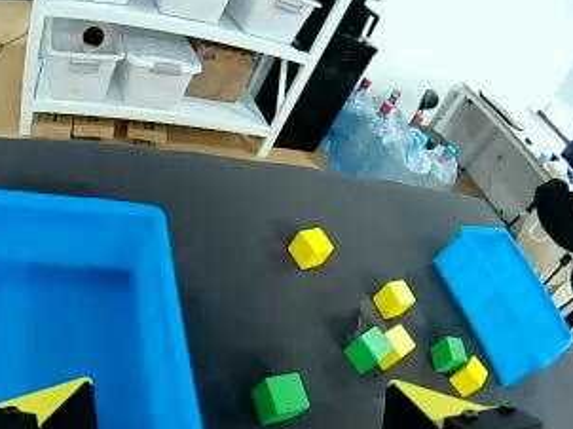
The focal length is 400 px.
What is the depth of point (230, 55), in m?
1.56
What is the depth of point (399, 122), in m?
1.91
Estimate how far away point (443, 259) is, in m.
0.52
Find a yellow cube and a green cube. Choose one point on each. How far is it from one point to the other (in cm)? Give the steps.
Yellow cube: at (310, 249), depth: about 41.0 cm
Green cube: at (281, 397), depth: about 28.1 cm
Gap in the image plane: about 11.5 cm
Depth gap = 41.0 - 28.1 = 12.9 cm
Total distance = sqrt(gap in the image plane^2 + depth gap^2) = sqrt(11.5^2 + 12.9^2) = 17.3 cm
